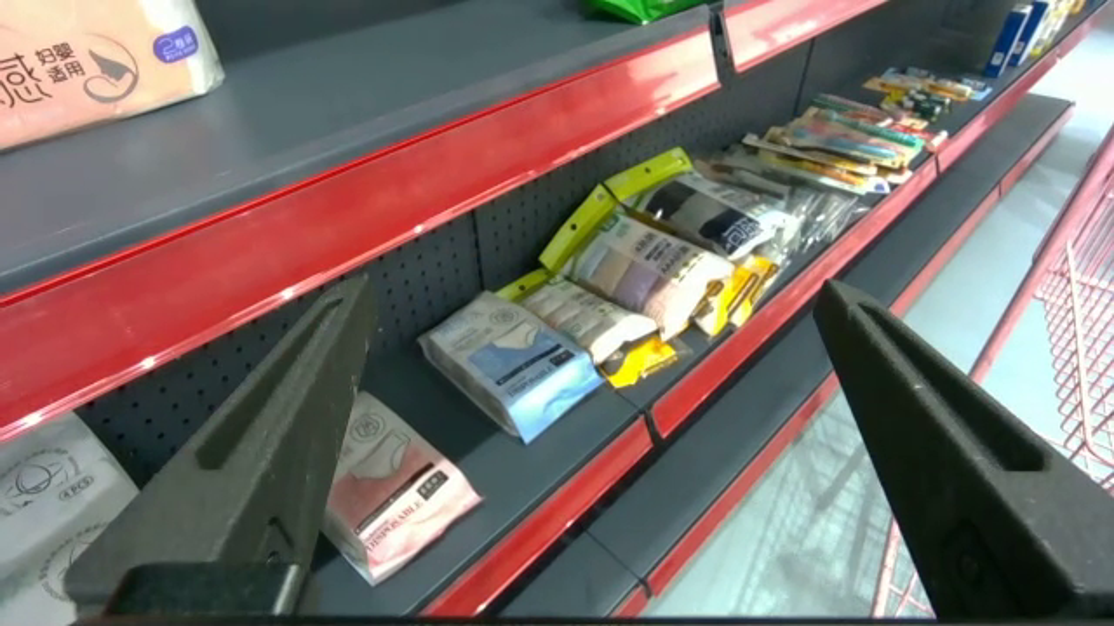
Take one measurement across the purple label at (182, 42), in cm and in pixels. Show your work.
Physical size ≈ 2.0 cm
Edges: (156, 53), (198, 37)
Apparent size = √((198 − 156)² + (53 − 37)²) = 45 px
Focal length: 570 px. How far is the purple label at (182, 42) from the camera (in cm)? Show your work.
Depth = focal length × physical size / apparent size = 570 × 2.0 / 45 = 25.3 cm
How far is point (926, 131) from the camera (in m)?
1.106
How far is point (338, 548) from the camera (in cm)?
54.0
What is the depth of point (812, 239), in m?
0.836
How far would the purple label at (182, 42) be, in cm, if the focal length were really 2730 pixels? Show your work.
Depth = focal length × physical size / apparent size = 2730 × 2.0 / 45 = 121.3 cm
